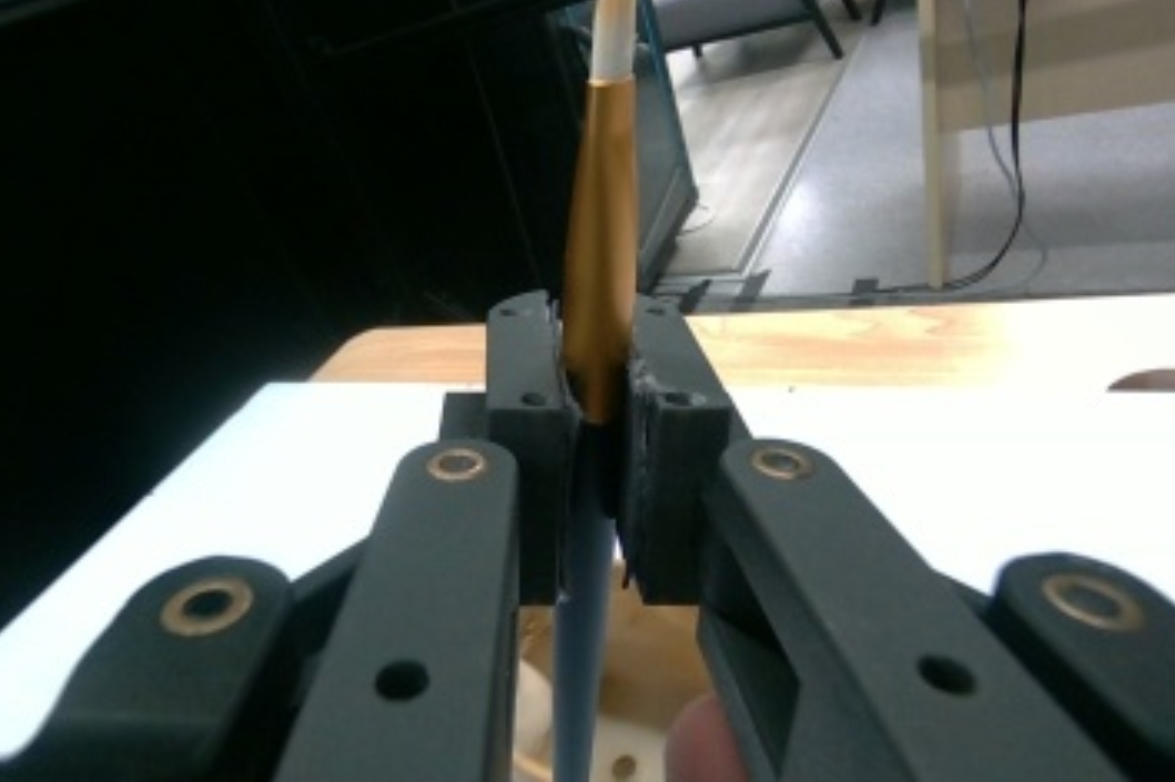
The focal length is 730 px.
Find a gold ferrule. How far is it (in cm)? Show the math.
Location: (600, 257)
Edges: (591, 421), (611, 85)
Size in pixels = √((611 - 591)² + (421 - 85)²) = 337 px
True size ≈ 4.2 cm
Distance = focal length × true size / size in pixels = 730 × 4.2 / 337 = 9.1 cm
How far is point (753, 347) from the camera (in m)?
0.432
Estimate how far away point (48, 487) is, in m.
1.033
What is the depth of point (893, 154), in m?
2.112
